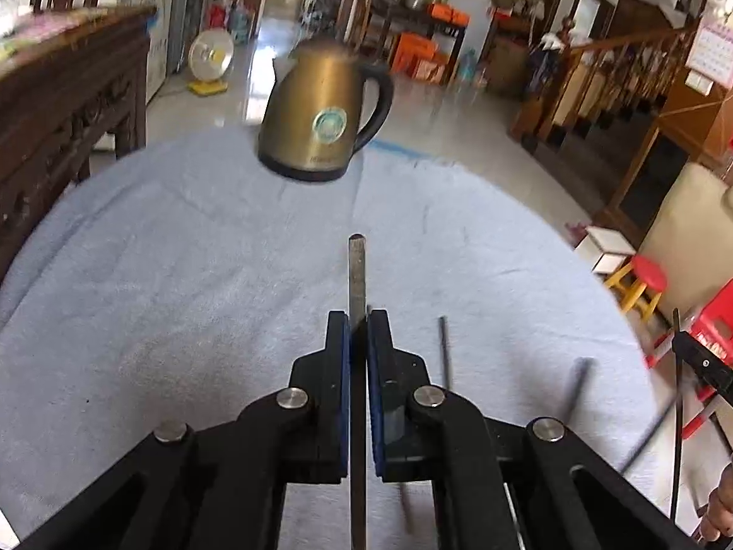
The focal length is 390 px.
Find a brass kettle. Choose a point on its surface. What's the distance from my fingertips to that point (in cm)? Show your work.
Where the fingertips would meet: pixel (349, 324), depth: about 13.1 cm
Brass kettle: pixel (311, 135), depth: about 55.6 cm
Ahead = object depth - fingertip depth = 55.6 - 13.1 = 42.5 cm
Right of the fingertips: about -5.7 cm
Down from the fingertips: about -16.3 cm
Distance = sqrt(ahead^2 + right^2 + down^2) = sqrt(42.5^2 + (-5.7)^2 + (-16.3)^2) = 45.9 cm
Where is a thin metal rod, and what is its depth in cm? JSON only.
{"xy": [356, 246], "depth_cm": 14.2}
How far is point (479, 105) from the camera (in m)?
3.815
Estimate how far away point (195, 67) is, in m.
2.203
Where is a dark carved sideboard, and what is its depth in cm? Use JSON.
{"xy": [30, 152], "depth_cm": 35.1}
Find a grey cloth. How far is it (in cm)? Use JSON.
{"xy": [174, 286], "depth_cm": 37.7}
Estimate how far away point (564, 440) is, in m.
0.061
